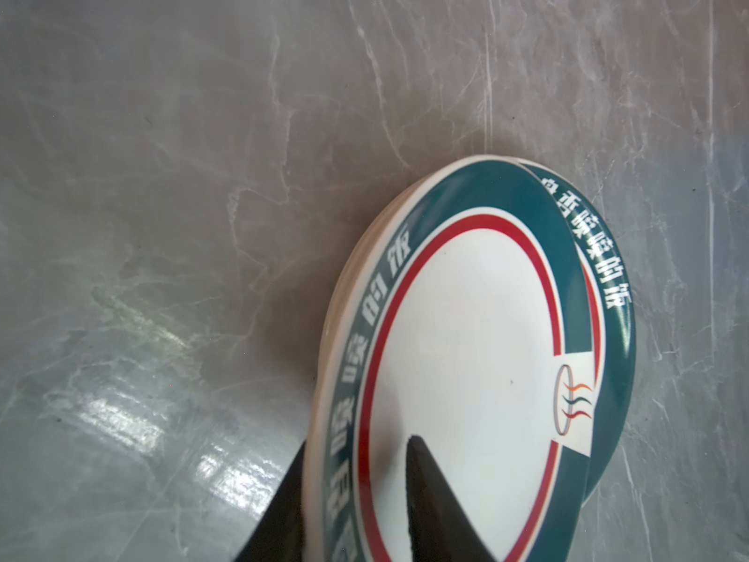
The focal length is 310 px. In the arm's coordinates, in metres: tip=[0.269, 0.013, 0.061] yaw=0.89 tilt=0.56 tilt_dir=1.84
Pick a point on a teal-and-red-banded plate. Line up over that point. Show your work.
Teal-and-red-banded plate: pixel (457, 358)
Spot straight below the gripper: (361, 457)
Gap right in the picture ≈ 0.055 m
Gap up in the picture ≈ 0.016 m
Picture right, in the arm's axes = (cos(yaw), sin(yaw)) = (cos(0.89), sin(0.89)) = (0.629, 0.777)
Picture up, in the arm's axes = (-sin(yaw), cos(yaw)) = (-0.777, 0.629)
Move = gap right × picture right + gap up × picture up = 0.055 × (0.629, 0.777) + 0.016 × (-0.777, 0.629) = (0.022, 0.053) m
Goal = tip + move = (0.269, 0.013) + (0.022, 0.053) = (0.291, 0.066) m
Length of the move = √(0.022² + 0.053²) = 0.057 m
Lined up already (within 0.02 m)? 0.057 ≥ 0.02, so no
